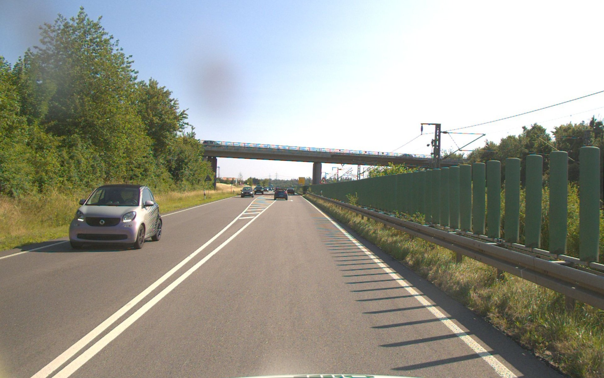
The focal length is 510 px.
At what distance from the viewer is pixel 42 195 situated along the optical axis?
2013 centimetres

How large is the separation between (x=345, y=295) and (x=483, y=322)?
214 cm

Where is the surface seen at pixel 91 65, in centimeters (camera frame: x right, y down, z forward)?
(-1260, -671, 2968)

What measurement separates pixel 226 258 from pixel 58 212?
44.5 ft

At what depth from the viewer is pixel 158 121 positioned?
4424 centimetres

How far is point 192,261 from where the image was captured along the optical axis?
34.8ft

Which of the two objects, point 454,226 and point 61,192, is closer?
point 454,226

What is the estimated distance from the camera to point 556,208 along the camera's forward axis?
6494mm

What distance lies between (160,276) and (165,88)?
124 ft

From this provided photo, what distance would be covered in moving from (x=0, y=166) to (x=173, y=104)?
91.8 ft

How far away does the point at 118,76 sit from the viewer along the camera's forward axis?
94.9 ft

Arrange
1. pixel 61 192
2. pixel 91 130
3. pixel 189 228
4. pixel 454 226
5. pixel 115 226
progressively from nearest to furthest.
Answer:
pixel 454 226 < pixel 115 226 < pixel 189 228 < pixel 61 192 < pixel 91 130

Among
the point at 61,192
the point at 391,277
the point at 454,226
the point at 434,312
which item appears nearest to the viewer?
the point at 434,312

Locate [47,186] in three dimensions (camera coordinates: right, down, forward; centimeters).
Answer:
(-1143, 3, 2242)

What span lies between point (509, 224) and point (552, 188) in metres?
1.22

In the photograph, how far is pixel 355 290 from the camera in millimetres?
7829

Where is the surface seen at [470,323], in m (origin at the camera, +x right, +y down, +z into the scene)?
(1.94, 1.55, 6.02)

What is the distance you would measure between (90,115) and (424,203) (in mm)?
21011

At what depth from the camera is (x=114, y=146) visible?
32466 mm

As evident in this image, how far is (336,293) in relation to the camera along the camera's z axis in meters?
7.72

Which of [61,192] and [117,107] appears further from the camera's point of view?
[117,107]

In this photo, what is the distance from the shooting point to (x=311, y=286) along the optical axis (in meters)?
8.16

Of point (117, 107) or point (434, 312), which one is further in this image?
point (117, 107)
